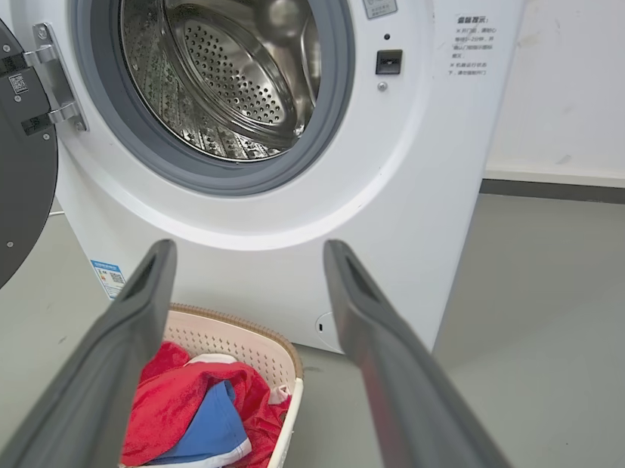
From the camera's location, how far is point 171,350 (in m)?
0.588

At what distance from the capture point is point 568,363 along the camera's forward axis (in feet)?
2.182

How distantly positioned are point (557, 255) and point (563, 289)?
100 millimetres

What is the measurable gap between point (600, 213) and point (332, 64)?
0.872 meters

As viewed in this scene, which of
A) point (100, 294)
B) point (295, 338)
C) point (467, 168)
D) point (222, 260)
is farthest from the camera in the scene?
point (100, 294)

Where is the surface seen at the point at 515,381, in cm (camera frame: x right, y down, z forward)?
(30.8, 22.8, 63.8)

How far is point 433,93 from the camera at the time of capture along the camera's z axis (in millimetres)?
353

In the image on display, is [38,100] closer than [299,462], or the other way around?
[38,100]

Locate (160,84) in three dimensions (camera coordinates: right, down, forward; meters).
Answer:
(-0.311, -0.311, 0.725)

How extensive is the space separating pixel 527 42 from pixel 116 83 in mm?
805

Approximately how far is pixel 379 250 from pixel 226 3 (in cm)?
56.0

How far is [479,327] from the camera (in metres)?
0.721

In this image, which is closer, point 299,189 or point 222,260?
point 299,189

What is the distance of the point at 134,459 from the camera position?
0.427m

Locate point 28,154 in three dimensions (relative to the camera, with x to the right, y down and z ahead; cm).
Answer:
(-35.4, -10.1, 41.1)

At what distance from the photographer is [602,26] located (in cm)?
79.5

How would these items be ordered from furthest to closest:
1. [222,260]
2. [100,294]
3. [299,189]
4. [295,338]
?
1. [100,294]
2. [295,338]
3. [222,260]
4. [299,189]

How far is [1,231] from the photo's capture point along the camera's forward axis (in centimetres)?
40.5

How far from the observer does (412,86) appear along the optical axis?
1.208 ft

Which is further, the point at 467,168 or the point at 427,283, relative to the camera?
the point at 427,283

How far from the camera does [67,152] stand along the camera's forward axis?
1.619 feet

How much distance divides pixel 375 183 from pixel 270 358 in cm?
28.5

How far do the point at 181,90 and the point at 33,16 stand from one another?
394mm
